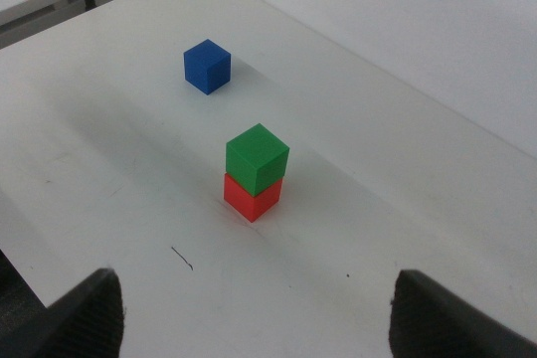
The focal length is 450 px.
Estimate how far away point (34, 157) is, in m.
0.597
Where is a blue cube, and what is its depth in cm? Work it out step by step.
Pixel: (207, 58)
Edges: (186, 50), (228, 81)
Span in pixels = sqrt((228 - 186)^2 + (81 - 50)^2) = 52 px
Physical span ≈ 7.6 cm
Depth = focal length * physical span / span in pixels = 450 * 7.6 / 52 = 65.8 cm
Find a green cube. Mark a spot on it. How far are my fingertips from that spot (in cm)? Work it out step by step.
Where the fingertips would meet: pixel (259, 297), depth ≈ 11.9 cm
Green cube: pixel (258, 150), depth ≈ 48.1 cm
Forward = object depth - fingertip depth = 48.1 - 11.9 = 36.2 cm
Right of the fingertips ≈ 1.8 cm
Down from the fingertips ≈ -6.1 cm
Straight-line distance = sqrt(forward^2 + right^2 + down^2) = sqrt(36.2^2 + 1.8^2 + (-6.1)^2) = 36.8 cm
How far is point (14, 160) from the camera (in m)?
0.594
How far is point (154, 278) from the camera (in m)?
0.504
